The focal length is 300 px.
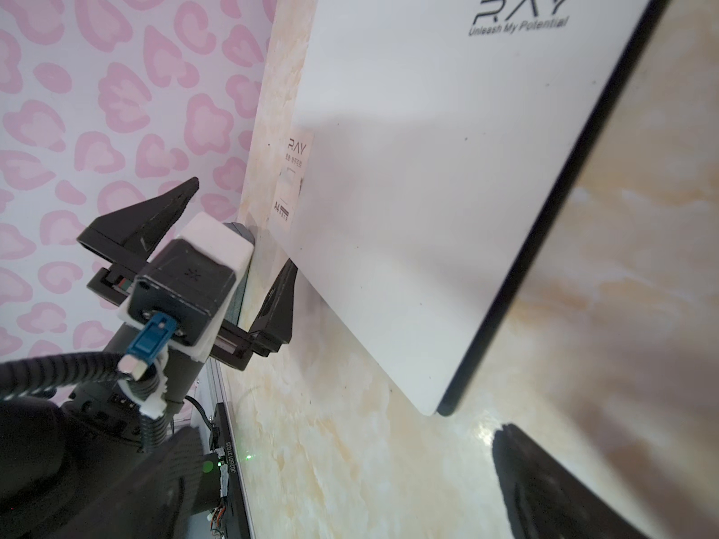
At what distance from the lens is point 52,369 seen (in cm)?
9.2

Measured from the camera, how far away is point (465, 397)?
13.5cm

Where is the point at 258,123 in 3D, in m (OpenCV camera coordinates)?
(-0.150, -0.201, 0.439)

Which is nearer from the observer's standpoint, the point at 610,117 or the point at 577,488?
the point at 577,488

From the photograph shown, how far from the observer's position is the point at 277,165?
35.9 cm

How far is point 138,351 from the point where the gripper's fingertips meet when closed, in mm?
81

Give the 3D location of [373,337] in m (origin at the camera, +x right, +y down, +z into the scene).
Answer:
(0.008, 0.039, 0.186)

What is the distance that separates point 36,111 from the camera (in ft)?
1.298

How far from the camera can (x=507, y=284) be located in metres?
0.124

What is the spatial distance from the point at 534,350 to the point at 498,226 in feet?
0.154

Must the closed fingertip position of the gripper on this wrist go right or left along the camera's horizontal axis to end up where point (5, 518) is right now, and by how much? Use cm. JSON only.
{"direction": "left", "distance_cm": 13.9}

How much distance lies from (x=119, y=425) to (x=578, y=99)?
25.8cm

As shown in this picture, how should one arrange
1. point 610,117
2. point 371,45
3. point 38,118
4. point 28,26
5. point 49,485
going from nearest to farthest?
point 610,117
point 49,485
point 371,45
point 28,26
point 38,118

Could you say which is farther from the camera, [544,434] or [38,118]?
[38,118]

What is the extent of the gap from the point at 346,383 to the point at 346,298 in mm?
54

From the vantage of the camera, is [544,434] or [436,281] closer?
[544,434]

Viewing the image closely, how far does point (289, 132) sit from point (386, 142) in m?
0.190

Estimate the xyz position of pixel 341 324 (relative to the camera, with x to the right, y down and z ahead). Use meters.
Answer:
(-0.014, 0.037, 0.216)

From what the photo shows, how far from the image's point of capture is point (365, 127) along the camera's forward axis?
20.7cm

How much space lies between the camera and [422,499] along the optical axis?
0.149m

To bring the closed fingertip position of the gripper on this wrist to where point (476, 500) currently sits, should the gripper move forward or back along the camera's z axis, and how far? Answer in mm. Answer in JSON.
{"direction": "forward", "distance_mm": 33}

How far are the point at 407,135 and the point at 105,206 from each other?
53.9 cm

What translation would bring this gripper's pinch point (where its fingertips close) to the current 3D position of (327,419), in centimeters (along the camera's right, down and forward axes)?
(-1.9, 5.4, 12.9)

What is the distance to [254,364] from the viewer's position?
36.9 centimetres

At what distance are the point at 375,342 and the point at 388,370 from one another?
0.057 ft

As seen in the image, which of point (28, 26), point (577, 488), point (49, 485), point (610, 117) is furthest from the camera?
point (28, 26)

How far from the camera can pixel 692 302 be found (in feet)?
0.276
